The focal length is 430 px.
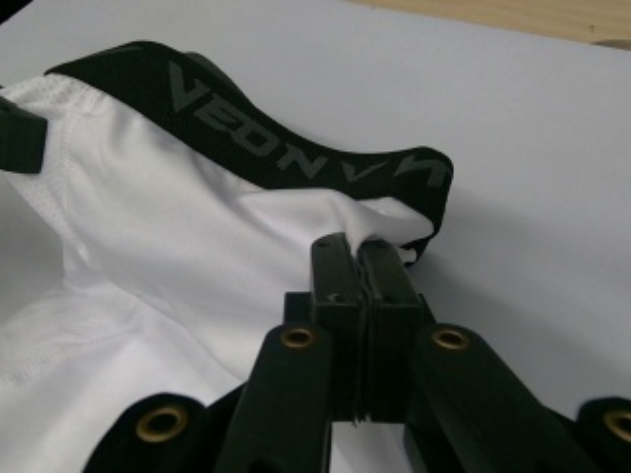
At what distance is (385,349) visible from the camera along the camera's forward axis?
76mm

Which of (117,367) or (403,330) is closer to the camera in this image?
(403,330)

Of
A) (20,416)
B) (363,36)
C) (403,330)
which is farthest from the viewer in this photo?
(363,36)

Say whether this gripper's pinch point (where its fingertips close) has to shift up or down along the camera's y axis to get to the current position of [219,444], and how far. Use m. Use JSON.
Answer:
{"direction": "down", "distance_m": 0.022}

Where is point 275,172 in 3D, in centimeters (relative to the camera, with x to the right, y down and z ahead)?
(-1.5, -2.3, 15.7)

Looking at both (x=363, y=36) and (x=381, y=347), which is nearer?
(x=381, y=347)

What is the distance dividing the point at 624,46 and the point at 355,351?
0.904 ft

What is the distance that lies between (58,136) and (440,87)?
0.188 meters

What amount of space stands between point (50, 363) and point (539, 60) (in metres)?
0.290

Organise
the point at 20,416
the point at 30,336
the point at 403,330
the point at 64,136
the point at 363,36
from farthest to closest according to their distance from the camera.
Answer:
1. the point at 363,36
2. the point at 30,336
3. the point at 20,416
4. the point at 64,136
5. the point at 403,330

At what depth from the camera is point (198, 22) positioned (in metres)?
0.347

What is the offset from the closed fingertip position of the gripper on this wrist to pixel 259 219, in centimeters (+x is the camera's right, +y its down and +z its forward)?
(-2.3, -1.1, 1.4)

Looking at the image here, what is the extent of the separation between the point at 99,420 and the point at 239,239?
0.117 meters

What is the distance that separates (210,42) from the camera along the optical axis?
32.4 cm

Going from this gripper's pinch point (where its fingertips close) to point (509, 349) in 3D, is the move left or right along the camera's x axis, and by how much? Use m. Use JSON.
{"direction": "right", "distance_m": 0.063}

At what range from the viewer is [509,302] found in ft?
0.533

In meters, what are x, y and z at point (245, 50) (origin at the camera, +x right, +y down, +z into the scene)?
(-0.050, -0.134, 0.306)

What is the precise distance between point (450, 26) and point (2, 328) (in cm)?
30.4

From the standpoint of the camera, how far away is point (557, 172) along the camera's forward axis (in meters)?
0.188

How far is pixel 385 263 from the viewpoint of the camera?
9.1 cm

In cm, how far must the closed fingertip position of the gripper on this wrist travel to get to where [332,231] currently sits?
0.9

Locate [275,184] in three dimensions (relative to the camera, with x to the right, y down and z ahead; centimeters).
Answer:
(-1.5, -1.9, 15.5)

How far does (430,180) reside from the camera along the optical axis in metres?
0.134

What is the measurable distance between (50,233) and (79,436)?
126 millimetres

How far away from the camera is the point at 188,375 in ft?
0.584

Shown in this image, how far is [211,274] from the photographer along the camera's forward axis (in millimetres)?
126

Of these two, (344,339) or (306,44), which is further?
(306,44)
